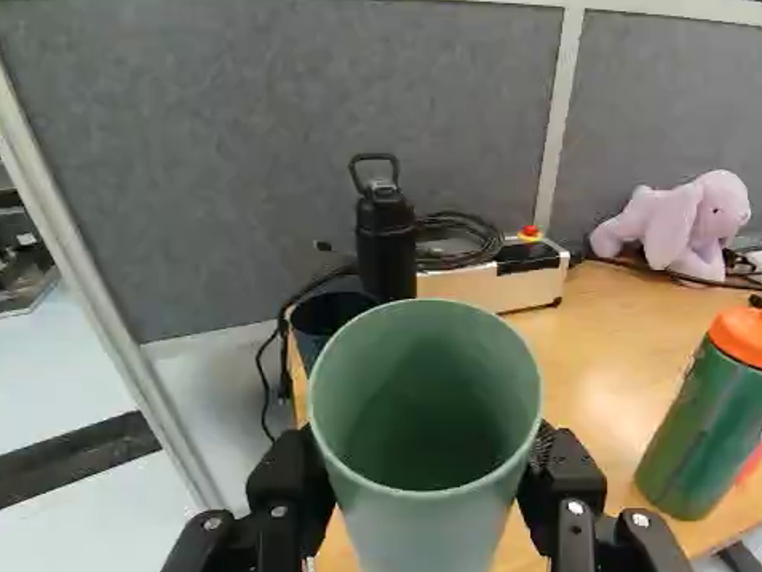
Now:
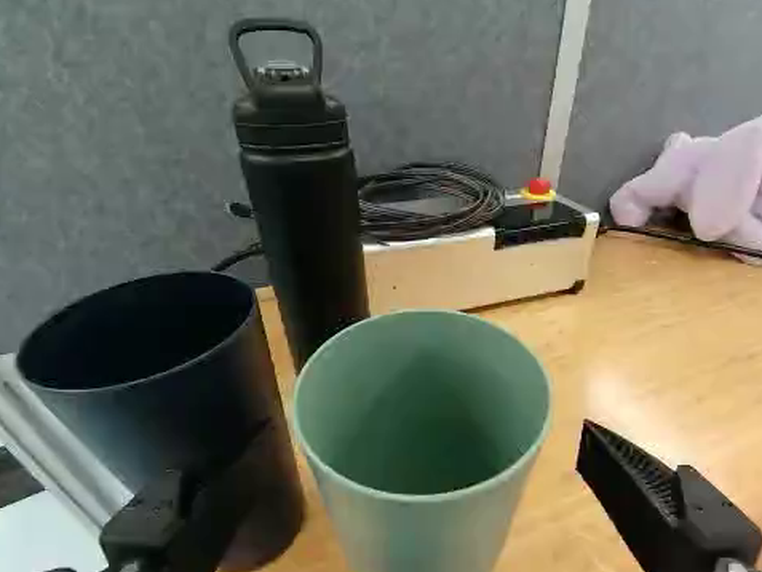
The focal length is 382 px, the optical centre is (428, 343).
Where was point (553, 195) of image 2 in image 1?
[539, 237]
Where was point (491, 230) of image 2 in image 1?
[494, 263]
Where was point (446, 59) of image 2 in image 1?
[466, 143]
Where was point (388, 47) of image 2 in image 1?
[427, 137]
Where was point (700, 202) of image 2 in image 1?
[652, 241]
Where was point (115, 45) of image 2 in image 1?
[255, 142]
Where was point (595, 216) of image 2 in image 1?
[566, 254]
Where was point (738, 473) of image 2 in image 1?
[640, 415]
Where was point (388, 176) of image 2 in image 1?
[422, 222]
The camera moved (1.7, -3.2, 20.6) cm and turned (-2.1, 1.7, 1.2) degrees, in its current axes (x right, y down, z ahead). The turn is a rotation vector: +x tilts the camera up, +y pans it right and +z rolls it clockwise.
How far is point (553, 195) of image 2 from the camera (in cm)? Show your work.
In image 1: (539, 237)
Lens distortion: small
Corrected for the turn = (539, 237) rotated by (2.1, -1.7, -1.2) degrees = (526, 220)
Parallax in x = 526 − 553 = -27 px
Pixels from centre = 526 − 428 = 98 px
Depth = (focal length × move right − pixels from centre × move ahead) ÷ parallax = (382 × 1.7 − 98 × 20.6) ÷ (-27) = (649.4 − 2018.8) ÷ (-27) = -1369.4 ÷ (-27) = 50.7 cm
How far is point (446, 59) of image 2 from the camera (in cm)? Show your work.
In image 1: (466, 143)
Lens distortion: small
Corrected for the turn = (466, 143) rotated by (2.1, -1.7, -1.2) degrees = (451, 125)
Parallax in y = 125 − 59 = 66 px
Pixels from centre = 125 − 343 = -218 px
Depth = (focal length × move down − pixels from centre × move ahead) ÷ parallax = (382 × (-3.2) − (-218) × 20.6) ÷ 66 = (-1222.4 − (-4490.8)) ÷ 66 = 3268.4 ÷ 66 = 49.5 cm
